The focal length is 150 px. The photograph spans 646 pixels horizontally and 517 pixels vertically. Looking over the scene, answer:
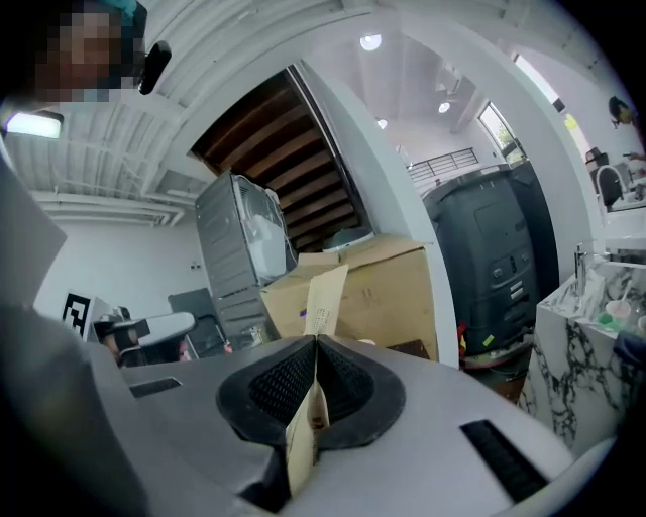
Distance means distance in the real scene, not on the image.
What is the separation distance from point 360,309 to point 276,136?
174.0 centimetres

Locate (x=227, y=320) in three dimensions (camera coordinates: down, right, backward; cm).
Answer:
(45.5, -68.8, -94.1)

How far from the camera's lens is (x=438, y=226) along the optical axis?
676mm

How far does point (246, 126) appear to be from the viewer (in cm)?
113.5

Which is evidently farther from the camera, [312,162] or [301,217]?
[301,217]

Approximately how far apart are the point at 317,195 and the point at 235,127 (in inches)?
49.35

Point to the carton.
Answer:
(324, 295)

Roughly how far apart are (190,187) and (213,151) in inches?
27.93

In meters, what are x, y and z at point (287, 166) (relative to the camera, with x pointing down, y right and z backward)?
(-1.071, -0.428, -1.610)

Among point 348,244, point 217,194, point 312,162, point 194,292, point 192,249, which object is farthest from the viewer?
point 192,249

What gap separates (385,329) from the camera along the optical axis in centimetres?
38.2

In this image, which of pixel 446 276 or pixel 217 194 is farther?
pixel 217 194

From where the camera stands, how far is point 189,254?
2.01 meters

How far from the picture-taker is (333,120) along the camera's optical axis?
1169 millimetres

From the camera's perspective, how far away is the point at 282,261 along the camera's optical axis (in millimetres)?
1044

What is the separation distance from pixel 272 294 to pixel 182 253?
251.6 cm

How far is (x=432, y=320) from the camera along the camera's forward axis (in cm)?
34.5

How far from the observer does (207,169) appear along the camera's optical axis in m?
1.35
